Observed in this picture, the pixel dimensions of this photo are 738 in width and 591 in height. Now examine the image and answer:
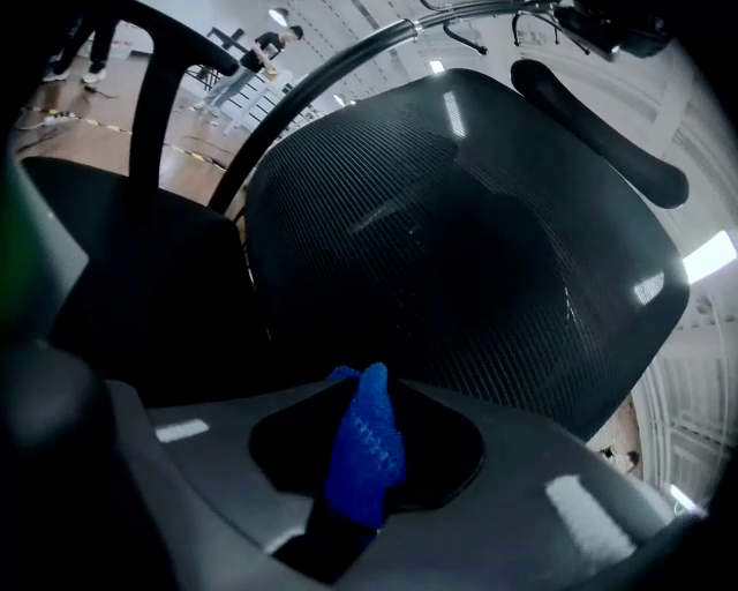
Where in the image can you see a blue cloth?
(362, 451)

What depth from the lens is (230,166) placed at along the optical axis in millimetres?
266

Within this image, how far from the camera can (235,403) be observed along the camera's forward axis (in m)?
0.048

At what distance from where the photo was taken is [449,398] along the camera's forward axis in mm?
64

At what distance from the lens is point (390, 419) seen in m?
0.073

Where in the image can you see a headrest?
(596, 133)
